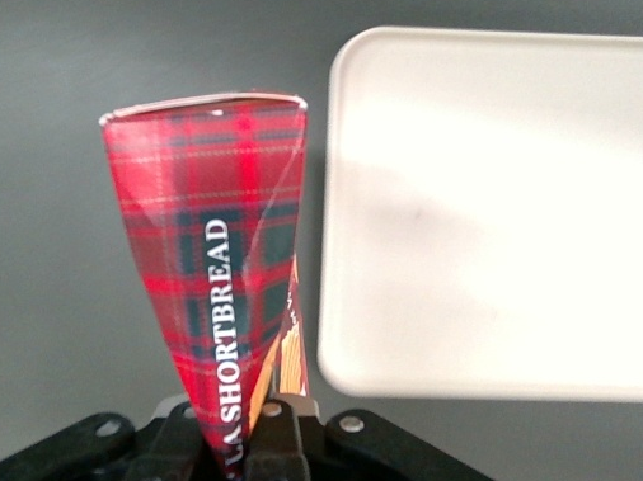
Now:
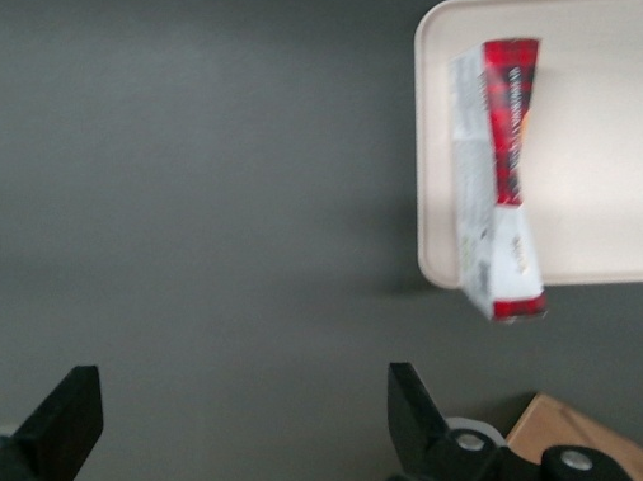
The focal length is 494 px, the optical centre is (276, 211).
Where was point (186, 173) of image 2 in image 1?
[23, 217]
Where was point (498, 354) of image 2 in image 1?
hidden
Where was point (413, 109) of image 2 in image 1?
[327, 162]
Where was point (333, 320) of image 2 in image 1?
hidden
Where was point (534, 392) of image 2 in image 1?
out of view
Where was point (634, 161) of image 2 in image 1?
[589, 250]
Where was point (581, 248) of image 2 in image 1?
[520, 350]
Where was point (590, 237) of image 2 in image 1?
[532, 339]
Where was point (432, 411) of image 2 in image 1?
on the gripper
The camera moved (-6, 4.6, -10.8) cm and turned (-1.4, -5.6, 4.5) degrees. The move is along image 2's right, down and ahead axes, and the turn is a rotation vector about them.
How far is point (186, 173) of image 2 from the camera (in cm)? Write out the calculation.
Match in image 1: (23, 217)
Lens distortion: small
With the camera's turn undone = (23, 217) rotated by (1.4, 5.6, -4.5) degrees = (82, 222)
Parallax in x = 82 − 186 = -104 px
Pixels from centre = 82 − 276 = -194 px
Depth = (focal length × move right − pixels from centre × move ahead) / parallax = (494 × (-6) − (-194) × (-10.8)) / (-104) = (-2964 − 2095.2) / (-104) = -5059.2 / (-104) = 48.6 cm
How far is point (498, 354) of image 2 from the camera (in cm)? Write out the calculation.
Match in image 1: hidden, so can't triangulate
Depth by eye ≈ 49.3 cm
